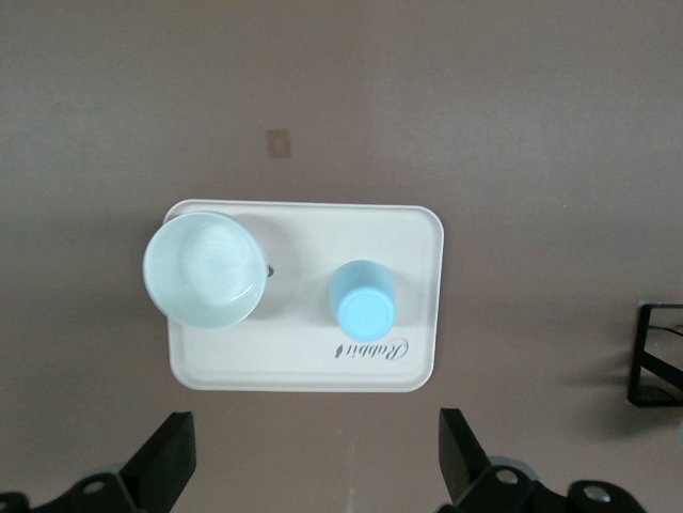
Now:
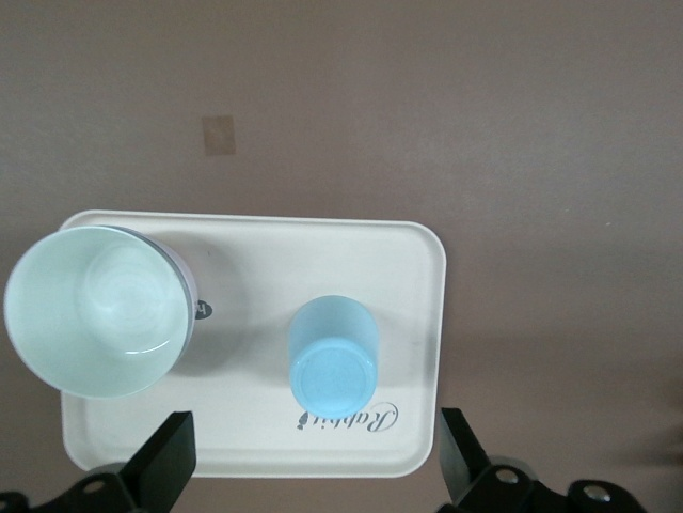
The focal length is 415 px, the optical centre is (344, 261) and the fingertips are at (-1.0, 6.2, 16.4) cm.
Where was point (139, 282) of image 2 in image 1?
[223, 251]
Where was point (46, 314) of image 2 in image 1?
[164, 275]
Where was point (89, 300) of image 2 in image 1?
[187, 265]
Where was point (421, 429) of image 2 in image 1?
[424, 358]
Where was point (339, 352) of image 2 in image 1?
[370, 296]
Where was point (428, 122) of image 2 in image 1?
[431, 132]
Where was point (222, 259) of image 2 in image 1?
[281, 233]
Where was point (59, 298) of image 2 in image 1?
[170, 263]
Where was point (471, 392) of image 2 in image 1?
[461, 331]
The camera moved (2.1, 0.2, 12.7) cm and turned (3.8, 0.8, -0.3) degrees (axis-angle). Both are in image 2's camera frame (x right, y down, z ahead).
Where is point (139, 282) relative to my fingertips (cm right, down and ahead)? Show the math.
Same point in image 1: (223, 251)
Lens distortion: small
Without the rotation = (223, 251) rotated by (-3.8, -0.8, 0.3) degrees = (217, 278)
Shift in x = 217 − 139 = 78 px
Pixels from centre = 217 − 344 = -127 px
Depth = (focal length × move right − pixels from centre × move ahead) ÷ shift = (415 × 2.1 − (-127) × 12.7) ÷ 78 = (871.5 − (-1612.9)) ÷ 78 = 2484.4 ÷ 78 = 31.9 cm
Right of the camera ≈ -15.9 cm
Down from the camera ≈ 1.7 cm
From the fingertips = (right, down, depth) − fingertips = (-15.9, 1.7, 31.9) − (-1.0, 6.2, 16.4) = (-14.9, -4.5, 15.5) cm
Would closing now pinch that exact spot? no
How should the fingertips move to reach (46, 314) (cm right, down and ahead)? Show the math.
Same point in image 1: (164, 275)
Lens distortion: small
Without the rotation = (164, 275) rotated by (-3.8, -0.8, 0.3) degrees = (156, 302)
Shift in x = 156 − 46 = 110 px
Pixels from centre = 156 − 344 = -188 px
Depth = (focal length × move right − pixels from centre × move ahead) ÷ shift = (415 × 2.1 − (-188) × 12.7) ÷ 110 = (871.5 − (-2387.6)) ÷ 110 = 3259.1 ÷ 110 = 29.6 cm
Right of the camera ≈ -21.6 cm
Down from the camera ≈ 3.9 cm
From the fingertips = (right, down, depth) − fingertips = (-21.6, 3.9, 29.6) − (-1.0, 6.2, 16.4) = (-20.6, -2.3, 13.2) cm
Would closing now pinch that exact spot? no
